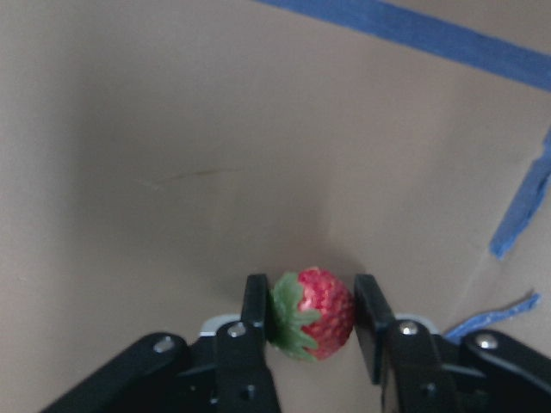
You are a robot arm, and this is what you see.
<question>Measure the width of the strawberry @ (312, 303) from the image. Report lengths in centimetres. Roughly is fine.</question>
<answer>Roughly 3 centimeters</answer>
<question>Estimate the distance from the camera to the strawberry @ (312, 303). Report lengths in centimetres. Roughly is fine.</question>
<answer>Roughly 14 centimeters</answer>
